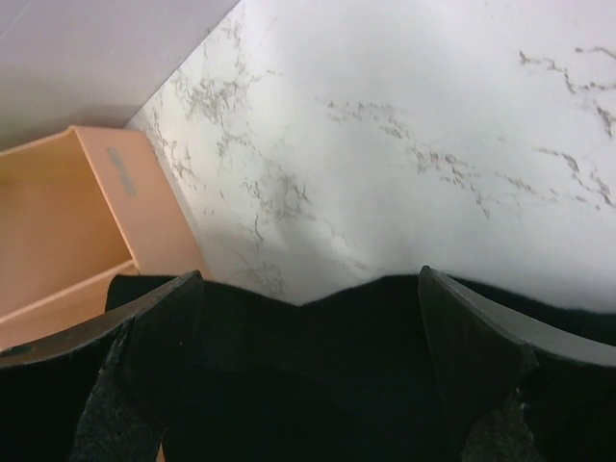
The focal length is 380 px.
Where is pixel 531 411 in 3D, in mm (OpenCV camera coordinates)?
(42, 35, 73)

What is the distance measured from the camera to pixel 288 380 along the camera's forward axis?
17.6 cm

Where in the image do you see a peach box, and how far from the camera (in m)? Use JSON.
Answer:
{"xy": [68, 221], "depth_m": 0.222}

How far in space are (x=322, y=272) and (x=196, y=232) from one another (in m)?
0.087

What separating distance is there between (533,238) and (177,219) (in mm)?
183

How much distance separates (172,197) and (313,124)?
4.12 inches

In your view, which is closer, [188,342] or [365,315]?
[188,342]

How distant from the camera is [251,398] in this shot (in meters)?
0.179

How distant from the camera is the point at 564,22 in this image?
0.401 feet

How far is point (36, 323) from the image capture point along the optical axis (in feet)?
0.633

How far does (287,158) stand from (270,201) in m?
0.024

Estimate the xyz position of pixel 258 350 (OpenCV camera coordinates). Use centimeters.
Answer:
(-2.6, 5.7, 18.1)

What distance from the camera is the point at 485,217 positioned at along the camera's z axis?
0.473 ft

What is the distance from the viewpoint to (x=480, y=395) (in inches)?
3.73

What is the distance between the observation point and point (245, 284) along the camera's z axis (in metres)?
0.213

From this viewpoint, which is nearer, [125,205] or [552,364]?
[552,364]

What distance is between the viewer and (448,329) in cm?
11.7

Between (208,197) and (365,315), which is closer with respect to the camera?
(365,315)
